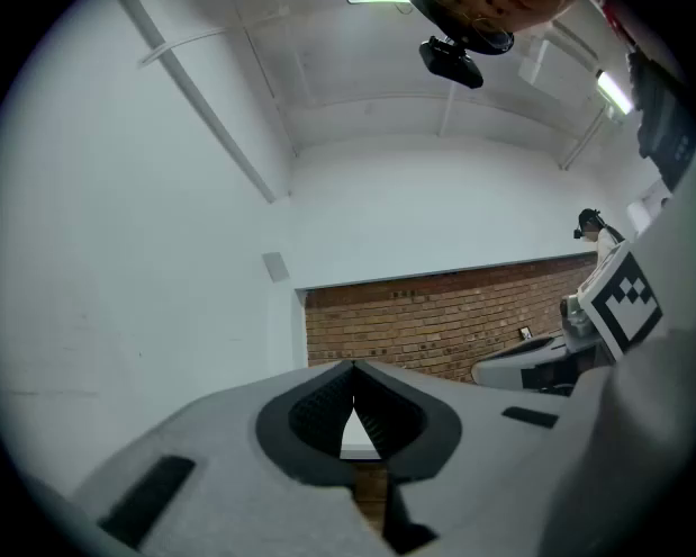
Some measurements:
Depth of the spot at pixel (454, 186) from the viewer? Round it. ~128 centimeters
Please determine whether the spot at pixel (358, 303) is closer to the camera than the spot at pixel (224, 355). no
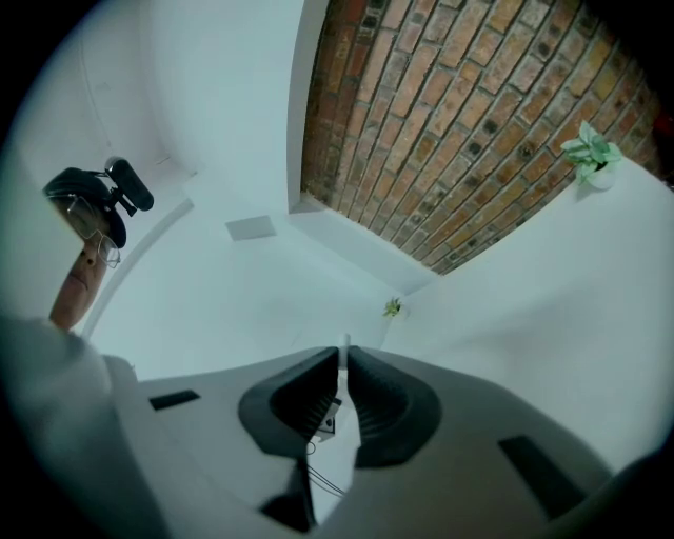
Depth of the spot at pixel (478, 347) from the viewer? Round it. ~21 centimeters
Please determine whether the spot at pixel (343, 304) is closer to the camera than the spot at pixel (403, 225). no
